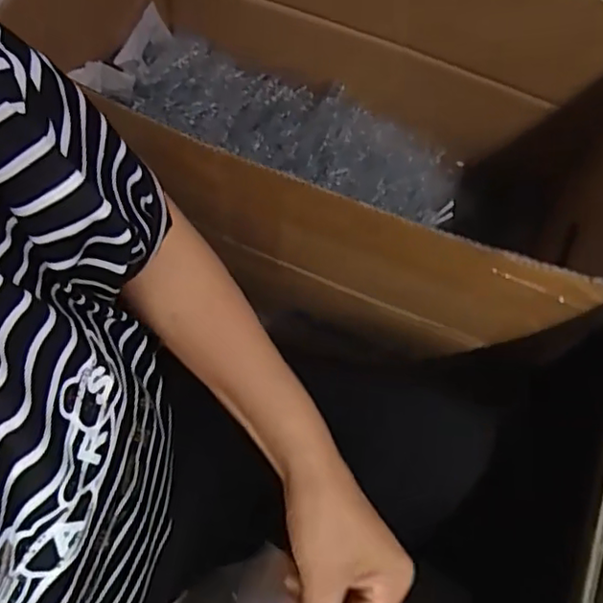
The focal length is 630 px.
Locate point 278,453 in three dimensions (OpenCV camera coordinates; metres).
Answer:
(-0.015, 0.096, 0.415)

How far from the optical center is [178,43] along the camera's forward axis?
845mm

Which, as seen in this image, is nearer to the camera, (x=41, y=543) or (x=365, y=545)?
(x=41, y=543)

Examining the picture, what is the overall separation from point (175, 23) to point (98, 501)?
73.0 cm

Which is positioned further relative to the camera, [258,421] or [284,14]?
[284,14]

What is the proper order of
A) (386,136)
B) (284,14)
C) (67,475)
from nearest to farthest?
(67,475), (284,14), (386,136)

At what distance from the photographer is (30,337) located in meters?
0.276

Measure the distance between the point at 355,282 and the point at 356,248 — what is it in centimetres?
6.6

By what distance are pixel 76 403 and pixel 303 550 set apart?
0.174m

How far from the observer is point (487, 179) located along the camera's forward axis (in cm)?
87.2

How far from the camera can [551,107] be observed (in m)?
0.769

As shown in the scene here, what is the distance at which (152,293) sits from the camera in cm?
41.9

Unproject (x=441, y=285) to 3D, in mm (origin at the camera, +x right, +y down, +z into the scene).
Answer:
(121, -16, 558)

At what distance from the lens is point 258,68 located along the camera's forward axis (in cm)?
88.8

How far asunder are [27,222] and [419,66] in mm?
640

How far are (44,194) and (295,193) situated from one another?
281mm

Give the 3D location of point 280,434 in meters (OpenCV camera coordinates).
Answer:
(-0.014, 0.083, 0.414)

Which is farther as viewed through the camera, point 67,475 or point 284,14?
point 284,14

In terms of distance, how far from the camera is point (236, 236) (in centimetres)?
62.0

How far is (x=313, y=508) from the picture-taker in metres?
0.399

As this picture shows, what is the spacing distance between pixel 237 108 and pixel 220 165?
0.368m

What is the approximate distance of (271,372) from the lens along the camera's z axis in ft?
1.403

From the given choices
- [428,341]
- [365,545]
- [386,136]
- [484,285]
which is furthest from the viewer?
[386,136]
